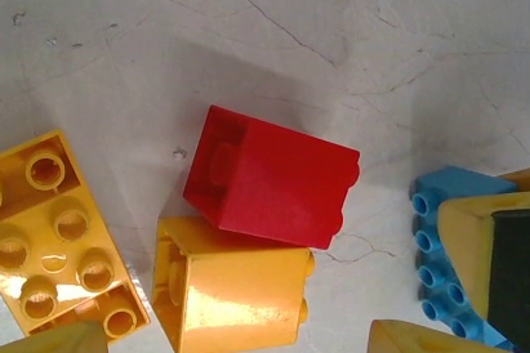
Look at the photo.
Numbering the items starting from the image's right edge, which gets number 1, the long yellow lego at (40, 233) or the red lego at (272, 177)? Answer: The red lego
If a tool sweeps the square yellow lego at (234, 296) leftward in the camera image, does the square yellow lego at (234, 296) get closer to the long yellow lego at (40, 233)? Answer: Yes
